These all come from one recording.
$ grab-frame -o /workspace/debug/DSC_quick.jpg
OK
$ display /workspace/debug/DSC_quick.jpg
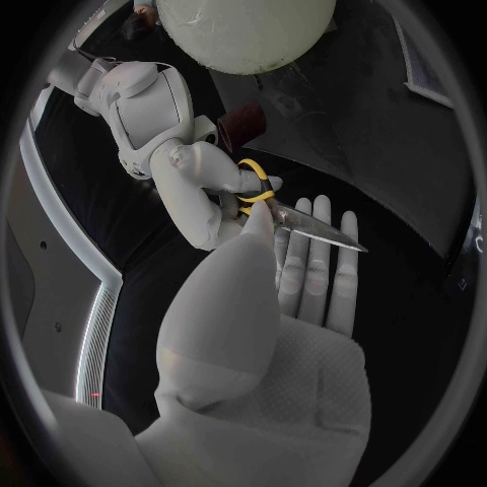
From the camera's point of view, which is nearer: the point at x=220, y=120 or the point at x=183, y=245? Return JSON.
{"estimate": "point at x=220, y=120"}
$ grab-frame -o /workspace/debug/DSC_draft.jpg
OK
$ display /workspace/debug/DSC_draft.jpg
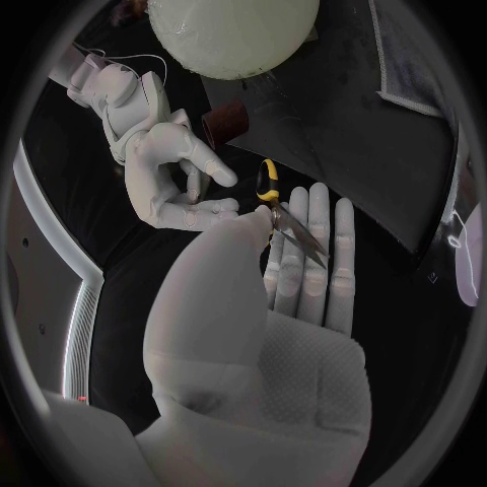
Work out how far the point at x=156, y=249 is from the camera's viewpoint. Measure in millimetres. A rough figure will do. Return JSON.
{"estimate_mm": 835}
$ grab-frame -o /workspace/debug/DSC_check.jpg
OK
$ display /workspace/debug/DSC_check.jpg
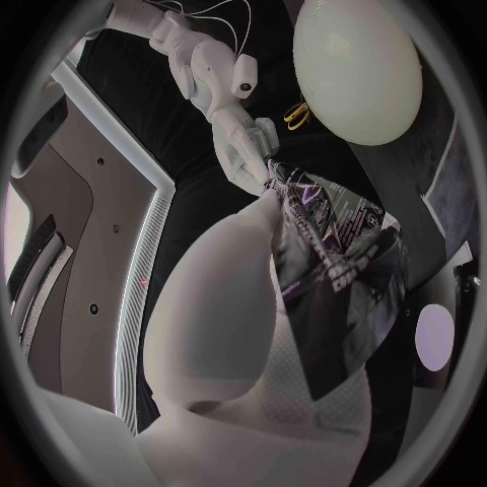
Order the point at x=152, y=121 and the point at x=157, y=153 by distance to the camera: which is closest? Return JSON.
{"estimate": "point at x=152, y=121"}
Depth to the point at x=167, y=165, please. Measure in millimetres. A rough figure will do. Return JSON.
{"estimate_mm": 1416}
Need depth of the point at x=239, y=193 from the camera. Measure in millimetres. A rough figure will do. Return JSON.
{"estimate_mm": 904}
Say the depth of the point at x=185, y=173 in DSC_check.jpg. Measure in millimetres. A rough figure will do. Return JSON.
{"estimate_mm": 1475}
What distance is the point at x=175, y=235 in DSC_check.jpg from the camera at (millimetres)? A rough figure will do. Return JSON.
{"estimate_mm": 1175}
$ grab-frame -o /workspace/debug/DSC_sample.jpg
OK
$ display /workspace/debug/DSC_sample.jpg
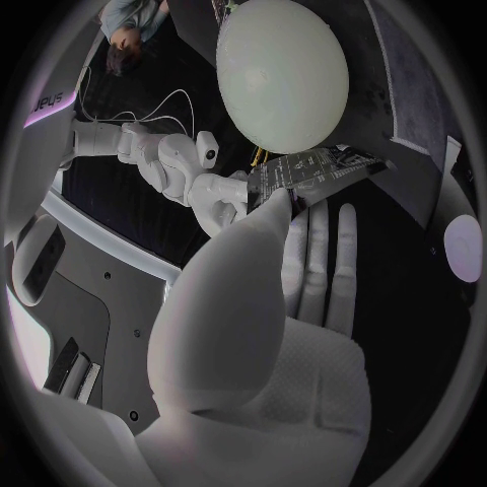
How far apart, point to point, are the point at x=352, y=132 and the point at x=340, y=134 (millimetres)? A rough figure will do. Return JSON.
{"estimate_mm": 40}
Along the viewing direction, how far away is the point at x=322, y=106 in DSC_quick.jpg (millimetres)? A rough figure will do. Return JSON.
{"estimate_mm": 142}
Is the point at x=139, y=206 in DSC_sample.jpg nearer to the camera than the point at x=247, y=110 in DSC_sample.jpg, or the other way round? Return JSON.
{"estimate": "point at x=247, y=110 in DSC_sample.jpg"}
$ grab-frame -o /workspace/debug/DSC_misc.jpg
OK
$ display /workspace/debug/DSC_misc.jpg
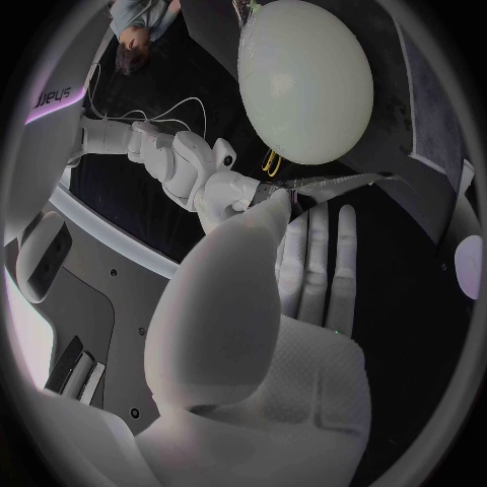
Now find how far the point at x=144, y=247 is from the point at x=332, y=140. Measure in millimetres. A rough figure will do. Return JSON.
{"estimate_mm": 1785}
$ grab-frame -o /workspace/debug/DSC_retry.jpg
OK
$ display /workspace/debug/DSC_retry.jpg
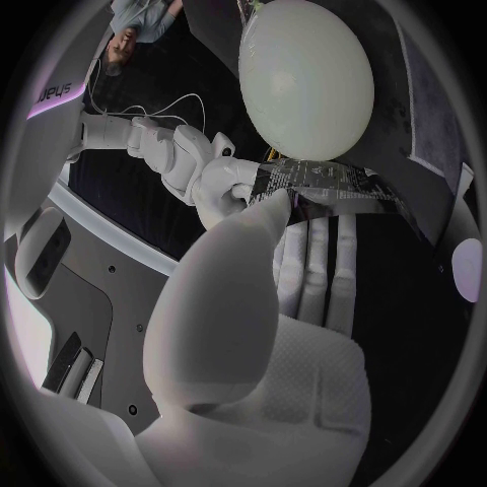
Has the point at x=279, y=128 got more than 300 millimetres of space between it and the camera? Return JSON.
{"estimate": false}
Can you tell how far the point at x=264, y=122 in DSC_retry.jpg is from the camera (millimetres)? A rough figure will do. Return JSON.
{"estimate_mm": 118}
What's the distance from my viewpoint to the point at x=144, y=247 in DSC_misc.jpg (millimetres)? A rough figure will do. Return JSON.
{"estimate_mm": 1364}
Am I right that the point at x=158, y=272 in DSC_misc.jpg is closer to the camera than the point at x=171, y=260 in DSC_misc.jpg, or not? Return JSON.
{"estimate": true}
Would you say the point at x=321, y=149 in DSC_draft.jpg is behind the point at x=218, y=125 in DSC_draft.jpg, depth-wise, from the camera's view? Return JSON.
{"estimate": false}
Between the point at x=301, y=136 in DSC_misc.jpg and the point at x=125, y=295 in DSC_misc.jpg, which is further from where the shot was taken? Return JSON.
{"estimate": "point at x=125, y=295 in DSC_misc.jpg"}
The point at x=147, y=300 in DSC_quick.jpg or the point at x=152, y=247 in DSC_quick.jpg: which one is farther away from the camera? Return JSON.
{"estimate": "point at x=152, y=247 in DSC_quick.jpg"}
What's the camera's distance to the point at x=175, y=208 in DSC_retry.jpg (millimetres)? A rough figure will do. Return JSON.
{"estimate_mm": 1273}
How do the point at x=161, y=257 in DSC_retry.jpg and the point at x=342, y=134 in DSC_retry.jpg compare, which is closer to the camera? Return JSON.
{"estimate": "point at x=342, y=134 in DSC_retry.jpg"}
